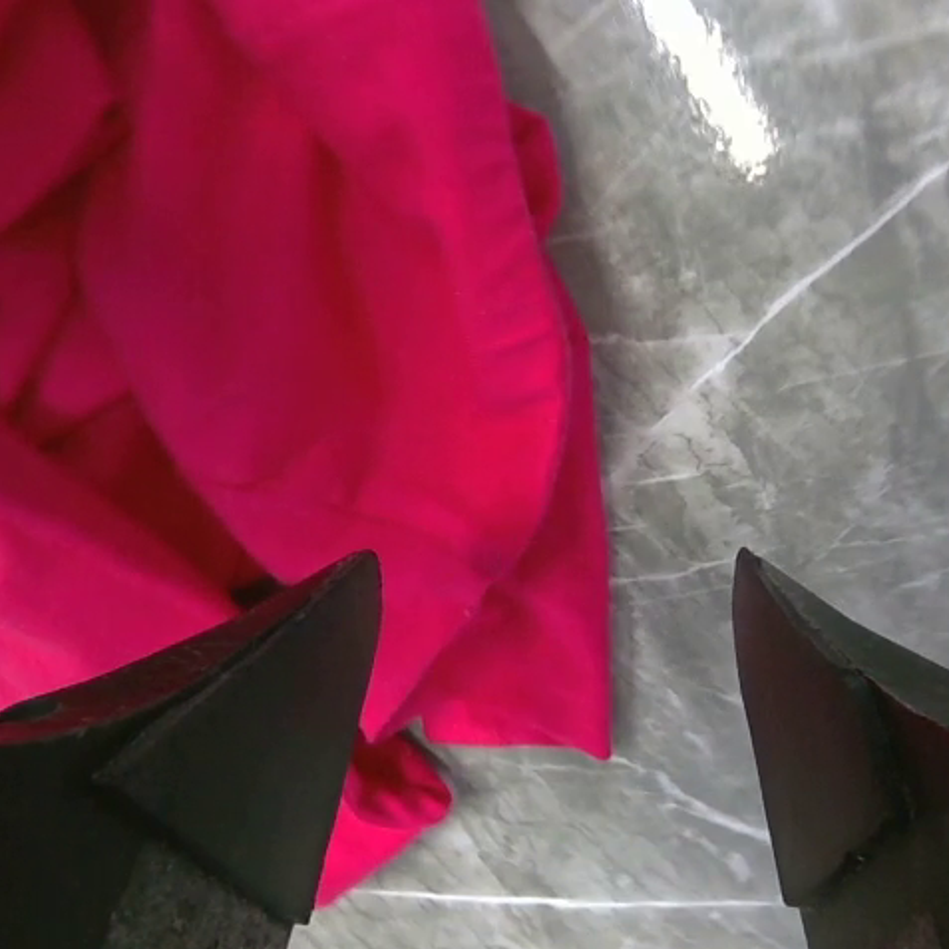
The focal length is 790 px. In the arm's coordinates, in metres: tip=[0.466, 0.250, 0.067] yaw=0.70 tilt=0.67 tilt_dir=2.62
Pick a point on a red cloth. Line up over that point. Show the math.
Red cloth: at (253, 323)
Spot straight below the gripper: (603, 511)
Gap right in the image ~ -0.071 m
Gap up in the image ~ 0.045 m
Image right, in the arm's axes = (cos(yaw), sin(yaw)) = (cos(0.70), sin(0.70)) = (0.765, 0.644)
Image up, in the arm's axes = (-sin(yaw), cos(yaw)) = (-0.644, 0.765)
Move = gap right * image right + gap up * image up = -0.071 * (0.765, 0.644) + 0.045 * (-0.644, 0.765) = (-0.083, -0.011) m
Target = tip + move = (0.466, 0.250) + (-0.083, -0.011) = (0.383, 0.239) m
Length of the move = sqrt((-0.083)**2 + (-0.011)**2) = 0.084 m
Lined up before moving (within 0.02 m)? 0.084 >= 0.02, so no
